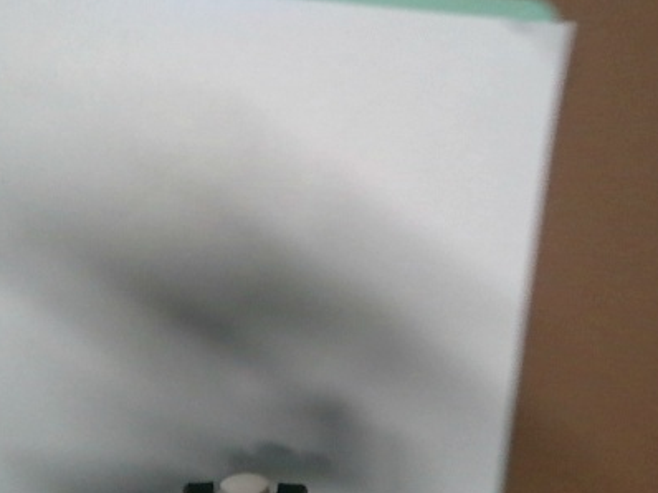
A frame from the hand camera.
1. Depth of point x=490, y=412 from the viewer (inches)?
8.2 inches
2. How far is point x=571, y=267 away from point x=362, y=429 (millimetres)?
85 millimetres
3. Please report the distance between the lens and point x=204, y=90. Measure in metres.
0.193 metres
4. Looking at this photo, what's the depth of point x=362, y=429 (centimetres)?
20.5 centimetres
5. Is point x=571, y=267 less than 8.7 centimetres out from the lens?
no
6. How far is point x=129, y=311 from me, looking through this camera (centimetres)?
19.6 centimetres
